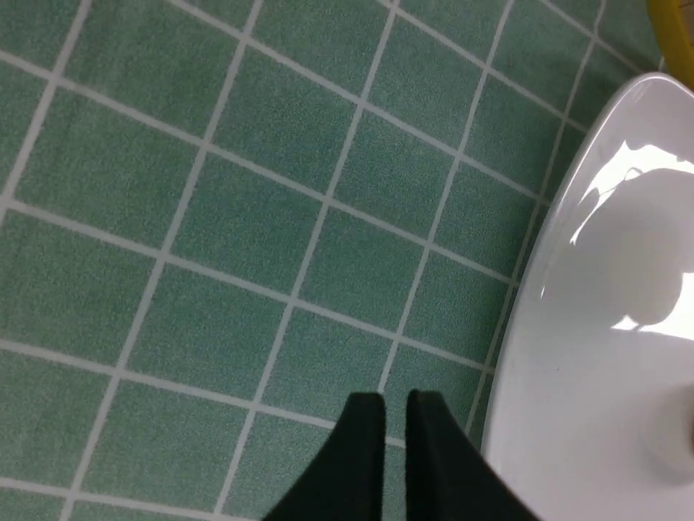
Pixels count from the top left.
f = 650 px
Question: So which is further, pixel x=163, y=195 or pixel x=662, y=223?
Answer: pixel x=662, y=223

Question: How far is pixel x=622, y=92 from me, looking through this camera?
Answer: roughly 0.275 m

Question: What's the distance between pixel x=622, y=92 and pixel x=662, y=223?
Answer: roughly 0.076 m

